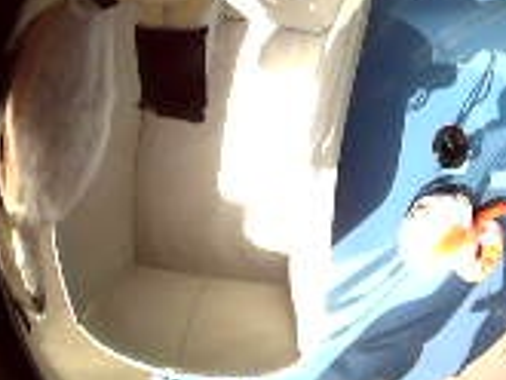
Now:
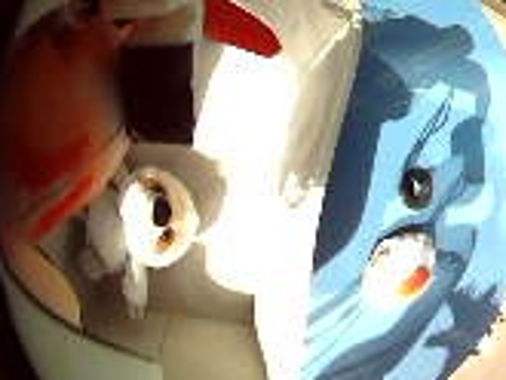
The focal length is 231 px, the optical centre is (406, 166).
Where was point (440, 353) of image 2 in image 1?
[481, 325]
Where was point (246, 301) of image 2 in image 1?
[281, 260]
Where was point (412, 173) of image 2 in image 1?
[445, 130]
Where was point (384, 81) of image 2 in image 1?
[410, 43]
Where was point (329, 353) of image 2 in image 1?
[368, 319]
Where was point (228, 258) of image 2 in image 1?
[267, 221]
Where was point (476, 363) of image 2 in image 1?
out of view
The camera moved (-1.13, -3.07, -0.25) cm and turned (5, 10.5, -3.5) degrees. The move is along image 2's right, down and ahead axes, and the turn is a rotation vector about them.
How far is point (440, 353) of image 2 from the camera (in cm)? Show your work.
In image 1: (481, 325)
Lens distortion: too large to triangulate
Estimated depth ≈ 44.8 cm
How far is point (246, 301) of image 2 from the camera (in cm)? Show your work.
In image 1: (281, 260)
Lens distortion: too large to triangulate
Estimated depth ≈ 21.6 cm
